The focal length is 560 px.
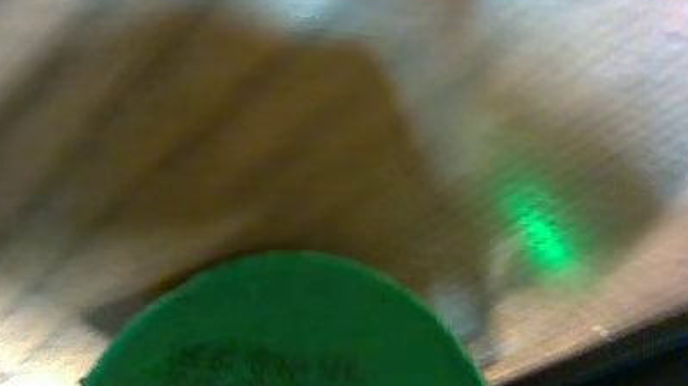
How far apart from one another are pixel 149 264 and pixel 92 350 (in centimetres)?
2.9

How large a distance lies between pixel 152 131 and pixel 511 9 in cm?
4.5

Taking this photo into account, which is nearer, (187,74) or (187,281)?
(187,74)

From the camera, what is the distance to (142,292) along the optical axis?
91 millimetres

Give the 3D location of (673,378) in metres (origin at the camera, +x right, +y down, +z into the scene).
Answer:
(0.081, 0.046, 0.148)

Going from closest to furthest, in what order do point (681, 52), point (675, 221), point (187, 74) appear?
point (187, 74) → point (681, 52) → point (675, 221)

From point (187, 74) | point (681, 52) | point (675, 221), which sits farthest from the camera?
point (675, 221)

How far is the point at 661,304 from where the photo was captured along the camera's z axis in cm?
14.5

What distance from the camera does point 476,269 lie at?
0.114m

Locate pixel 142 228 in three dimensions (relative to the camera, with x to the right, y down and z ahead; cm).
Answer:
(-3.0, 0.5, 8.0)

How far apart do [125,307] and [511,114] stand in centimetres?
7.0

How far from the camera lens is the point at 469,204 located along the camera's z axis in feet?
0.318

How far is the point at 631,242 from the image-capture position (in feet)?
0.398

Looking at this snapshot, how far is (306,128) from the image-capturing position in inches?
2.94

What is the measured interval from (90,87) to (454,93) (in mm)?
46

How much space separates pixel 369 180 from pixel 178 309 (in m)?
0.035

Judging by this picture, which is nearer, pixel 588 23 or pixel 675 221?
pixel 588 23

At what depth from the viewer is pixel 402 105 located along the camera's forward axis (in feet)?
0.251

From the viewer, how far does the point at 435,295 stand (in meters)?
0.118

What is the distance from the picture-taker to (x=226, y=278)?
0.084 m

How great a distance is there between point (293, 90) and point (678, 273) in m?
0.113

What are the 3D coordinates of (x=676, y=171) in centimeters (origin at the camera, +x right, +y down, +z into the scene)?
(5.7, -0.3, 10.6)

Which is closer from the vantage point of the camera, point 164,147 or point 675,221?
point 164,147
